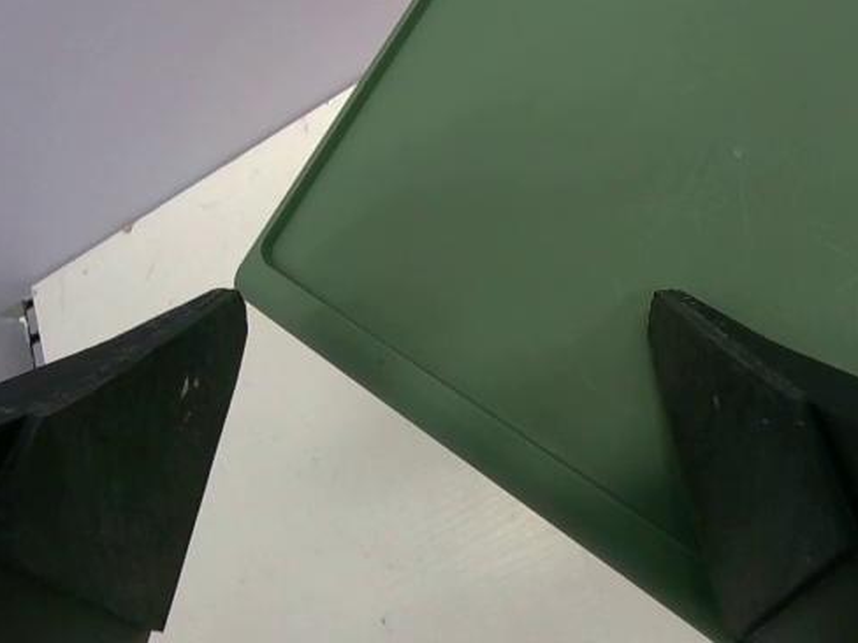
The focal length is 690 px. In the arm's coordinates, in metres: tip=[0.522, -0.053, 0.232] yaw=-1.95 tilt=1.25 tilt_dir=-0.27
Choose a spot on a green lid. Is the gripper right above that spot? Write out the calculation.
Green lid: at (712, 55)
Spot straight below the gripper: (472, 322)
Gap right in the image ≈ 0.062 m
Gap up in the image ≈ 0.062 m
Image right, in the arm's axes = (cos(yaw), sin(yaw)) = (cos(-1.95), sin(-1.95)) = (-0.370, -0.929)
Image up, in the arm's axes = (-sin(yaw), cos(yaw)) = (0.929, -0.370)
Move = gap right * image right + gap up * image up = 0.062 * (-0.370, -0.929) + 0.062 * (0.929, -0.370) = (0.035, -0.081) m
Goal = tip + move = (0.522, -0.053) + (0.035, -0.081) = (0.557, -0.134) m
Length of the move = sqrt(0.035^2 + (-0.081)^2) = 0.088 m
Lined up (within 0.02 m)? 0.088 >= 0.02, so no
